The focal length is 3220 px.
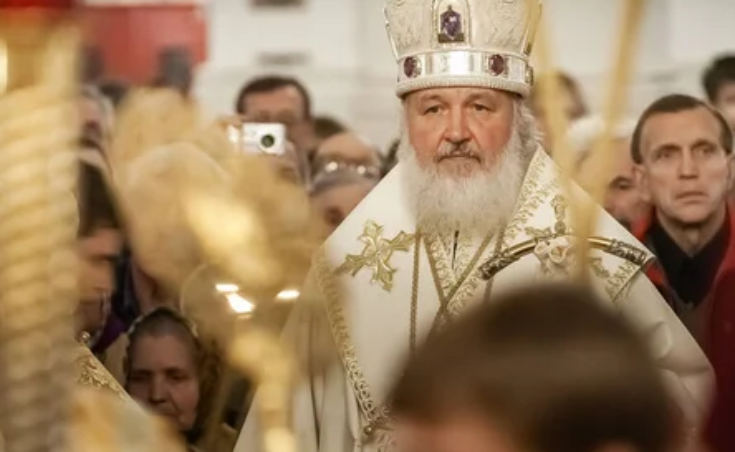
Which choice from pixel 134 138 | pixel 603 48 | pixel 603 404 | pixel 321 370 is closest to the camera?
pixel 603 404

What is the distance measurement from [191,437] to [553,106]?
985 mm

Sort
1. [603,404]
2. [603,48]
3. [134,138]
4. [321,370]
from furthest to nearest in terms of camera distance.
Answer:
[603,48]
[134,138]
[321,370]
[603,404]

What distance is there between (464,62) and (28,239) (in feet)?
12.2

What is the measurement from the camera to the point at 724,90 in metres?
8.31

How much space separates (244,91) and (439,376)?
5924 mm

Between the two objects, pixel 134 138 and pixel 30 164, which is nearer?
pixel 30 164

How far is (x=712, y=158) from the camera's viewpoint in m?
6.78

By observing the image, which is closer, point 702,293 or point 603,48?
point 702,293

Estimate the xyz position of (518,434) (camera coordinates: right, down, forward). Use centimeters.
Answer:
(10, 14, 219)

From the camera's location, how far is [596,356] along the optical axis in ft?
7.16

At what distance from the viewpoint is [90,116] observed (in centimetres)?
726

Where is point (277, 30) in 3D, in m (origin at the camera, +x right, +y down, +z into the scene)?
(-0.28, -0.60, 9.87)

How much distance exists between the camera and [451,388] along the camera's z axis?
2227 millimetres

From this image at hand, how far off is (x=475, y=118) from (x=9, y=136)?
3.63 m

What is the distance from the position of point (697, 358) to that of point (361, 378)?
23.9 inches

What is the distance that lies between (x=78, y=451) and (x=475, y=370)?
85 centimetres

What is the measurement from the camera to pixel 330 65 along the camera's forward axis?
9.67 meters

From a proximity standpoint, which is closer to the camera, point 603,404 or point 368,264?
point 603,404

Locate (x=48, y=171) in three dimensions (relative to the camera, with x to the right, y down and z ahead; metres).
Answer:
(-0.22, -0.04, 2.26)

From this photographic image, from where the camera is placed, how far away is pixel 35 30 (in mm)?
2274

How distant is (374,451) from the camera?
5722mm

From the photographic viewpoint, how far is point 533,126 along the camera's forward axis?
19.7 feet
